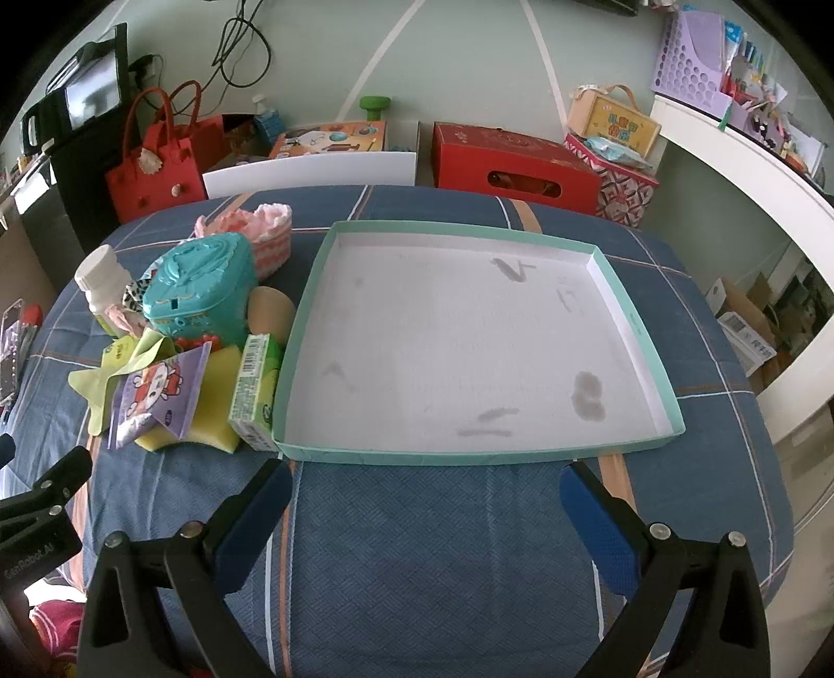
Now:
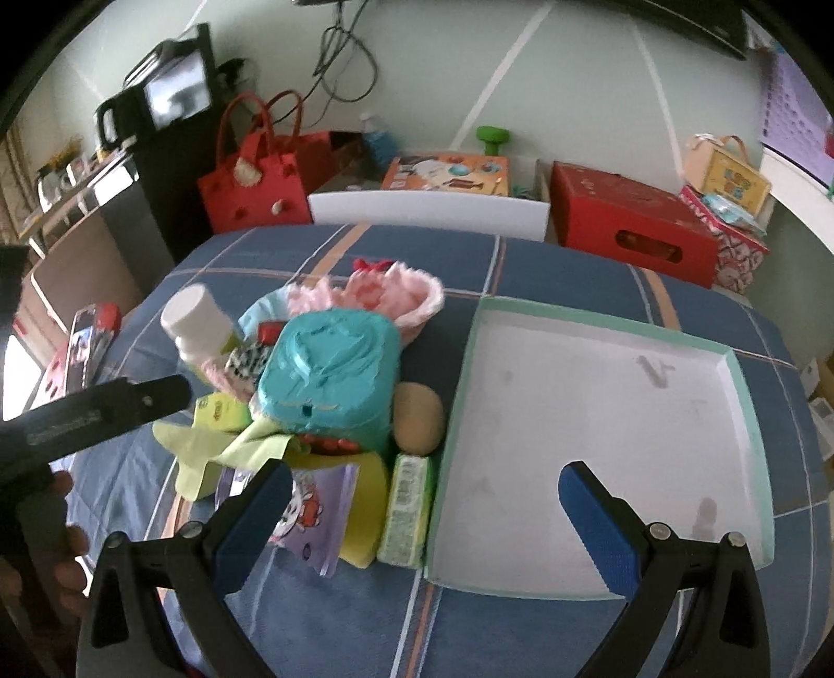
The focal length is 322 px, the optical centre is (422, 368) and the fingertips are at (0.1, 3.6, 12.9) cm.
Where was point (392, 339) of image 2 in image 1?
[242, 245]
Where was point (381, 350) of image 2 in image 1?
[232, 253]
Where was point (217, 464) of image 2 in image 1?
[113, 379]
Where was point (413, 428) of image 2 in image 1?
[263, 320]
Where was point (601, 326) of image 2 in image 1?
[452, 235]
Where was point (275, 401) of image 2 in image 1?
[152, 303]
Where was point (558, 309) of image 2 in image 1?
[407, 222]
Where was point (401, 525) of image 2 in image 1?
[245, 388]
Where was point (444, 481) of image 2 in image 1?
[292, 357]
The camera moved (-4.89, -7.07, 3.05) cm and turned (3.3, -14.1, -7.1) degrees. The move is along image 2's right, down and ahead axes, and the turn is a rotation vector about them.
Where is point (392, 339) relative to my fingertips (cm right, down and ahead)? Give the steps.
In image 1: (242, 245)
Lens distortion: too large to triangulate
Depth ≈ 19.1 cm
Right of the camera = (x - centre x) * depth / focal length = (392 - 422) * 19.1 / 322 = -1.8 cm
Down from the camera = (y - centre y) * depth / focal length = (339 - 368) * 19.1 / 322 = -1.7 cm
Offset = (right, down, depth) - fingertips = (-1.8, -1.7, 19.1) - (0.1, 3.6, 12.9) = (-1.9, -5.3, 6.2) cm
Between the fingers? no
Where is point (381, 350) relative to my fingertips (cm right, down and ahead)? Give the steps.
In image 1: (232, 253)
Lens distortion: too large to triangulate
Depth ≈ 18.3 cm
Right of the camera = (x - centre x) * depth / focal length = (381 - 422) * 18.3 / 322 = -2.3 cm
Down from the camera = (y - centre y) * depth / focal length = (350 - 368) * 18.3 / 322 = -1.0 cm
Offset = (right, down, depth) - fingertips = (-2.3, -1.0, 18.3) - (0.1, 3.6, 12.9) = (-2.4, -4.6, 5.4) cm
Between the fingers? no
